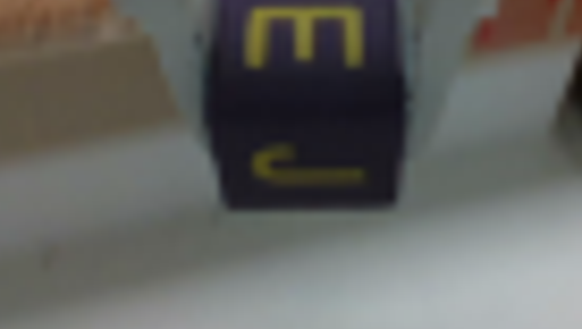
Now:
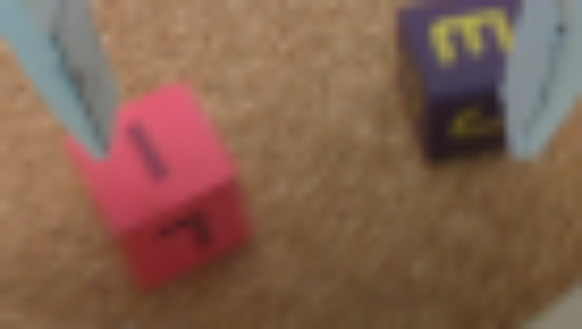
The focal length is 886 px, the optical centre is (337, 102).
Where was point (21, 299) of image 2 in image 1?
out of view
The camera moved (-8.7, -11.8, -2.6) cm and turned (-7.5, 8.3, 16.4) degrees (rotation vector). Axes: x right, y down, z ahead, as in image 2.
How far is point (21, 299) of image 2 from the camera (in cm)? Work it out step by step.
Match in image 1: out of view, so can't triangulate
Depth: about 23.5 cm
